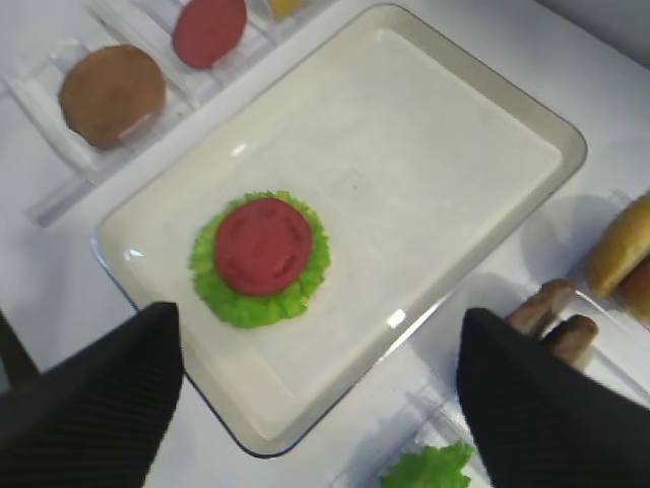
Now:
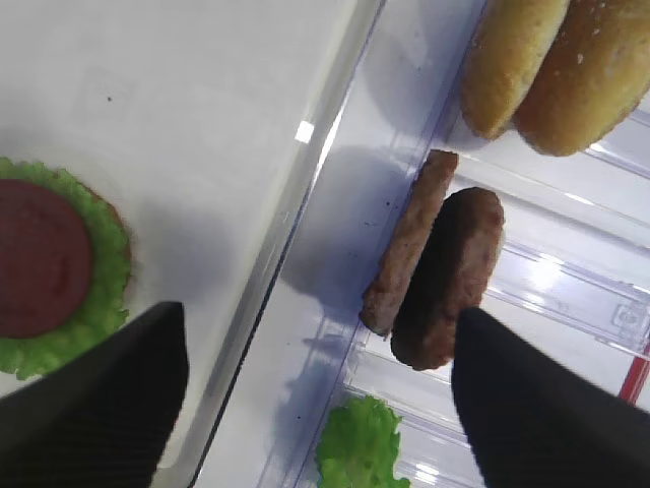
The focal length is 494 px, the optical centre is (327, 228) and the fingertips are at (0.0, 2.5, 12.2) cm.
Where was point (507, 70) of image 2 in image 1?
[626, 240]
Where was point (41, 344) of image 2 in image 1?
[245, 305]
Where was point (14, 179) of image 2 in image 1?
[289, 203]
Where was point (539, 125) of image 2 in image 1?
[638, 294]
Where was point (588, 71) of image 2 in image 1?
out of view
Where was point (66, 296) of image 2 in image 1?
[278, 281]
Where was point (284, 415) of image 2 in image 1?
[367, 446]
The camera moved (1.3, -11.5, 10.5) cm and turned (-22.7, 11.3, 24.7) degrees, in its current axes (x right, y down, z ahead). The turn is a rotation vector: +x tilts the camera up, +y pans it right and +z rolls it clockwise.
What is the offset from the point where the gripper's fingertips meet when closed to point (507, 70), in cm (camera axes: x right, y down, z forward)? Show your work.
Match in image 1: (626, 240)
Lens distortion: small
With the camera's turn undone = (626, 240) rotated by (22.7, -11.3, -24.7) degrees = (469, -64)
Parallax in y = -64 - 70 = -134 px
Pixels from centre = -64 - 228 = -292 px
Depth = (focal length · move down - pixels from centre · move ahead) / parallax = (494 · (-11.5) - (-292) · 10.5) / (-134) = (-5681 - (-3066)) / (-134) = -2615 / (-134) = 19.5 cm
Right of the camera = (x - centre x) · depth / focal length = (507 - 327) · 19.5 / 494 = 7.1 cm
Down from the camera = (y - centre y) · depth / focal length = (70 - 228) · 19.5 / 494 = -6.2 cm
Offset = (right, down, depth) - fingertips = (7.1, -6.2, 19.5) - (0.0, 2.5, 12.2) = (7.1, -8.7, 7.3) cm
Between the fingers? no
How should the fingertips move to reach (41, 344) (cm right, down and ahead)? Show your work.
Match in image 1: (245, 305)
Lens distortion: small
With the camera's turn undone = (245, 305) rotated by (22.7, -11.3, -24.7) degrees = (141, 162)
Parallax in y = 162 - 344 = -182 px
Pixels from centre = 162 - 228 = -66 px
Depth = (focal length · move down - pixels from centre · move ahead) / parallax = (494 · (-11.5) - (-66) · 10.5) / (-182) = (-5681 - (-693)) / (-182) = -4988 / (-182) = 27.4 cm
Right of the camera ≈ -15.7 cm
Down from the camera ≈ 6.3 cm
Offset = (right, down, depth) - fingertips = (-15.7, 6.3, 27.4) - (0.0, 2.5, 12.2) = (-15.7, 3.8, 15.2) cm
Between the fingers? no
